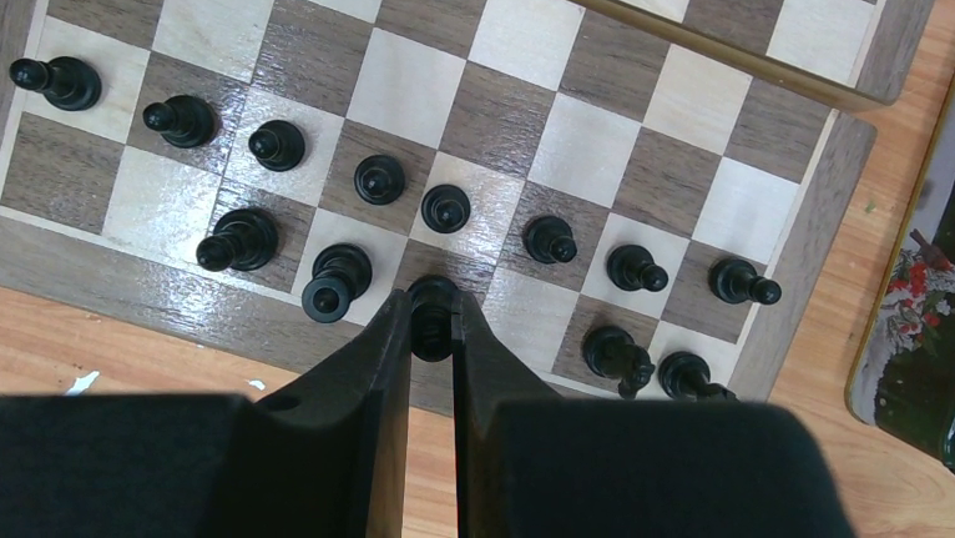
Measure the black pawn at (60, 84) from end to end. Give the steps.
Physical size ~ 2.2 cm
Edge pixels: (15, 84), (100, 84)
Size in the image = 100 - 15 = 85 px
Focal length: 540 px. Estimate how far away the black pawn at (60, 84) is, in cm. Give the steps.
Depth = focal length * physical size / size in the image = 540 * 2.2 / 85 = 14.0 cm
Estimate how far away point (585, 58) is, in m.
0.172
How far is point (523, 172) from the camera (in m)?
0.176
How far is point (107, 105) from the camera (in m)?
0.162
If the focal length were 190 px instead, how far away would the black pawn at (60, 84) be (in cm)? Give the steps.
Depth = focal length * physical size / size in the image = 190 * 2.2 / 85 = 4.9 cm
